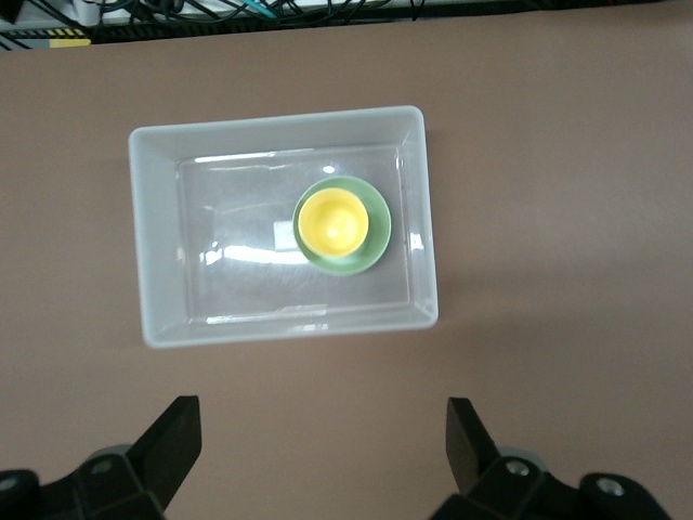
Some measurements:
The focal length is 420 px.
does the spot at pixel (313, 465) sit further than 0.7 m away from the lens
Write 1 for yes and 0 for no.
0

If I'm looking through this camera, how far away is the spot at pixel (367, 314) in m?
0.544 m

At what distance from the camera does the spot at pixel (423, 42) appear in m?
0.560 m

depth of the spot at pixel (222, 353)
I need it in m.
0.551 m

Guess how far the spot at pixel (619, 25) is from the lens. I need it in m.
0.561 m

How much distance separates the camera from the spot at pixel (192, 172) in m?
0.554 m

Estimate the camera's range to the spot at pixel (351, 271). I need it in m.
0.503 m

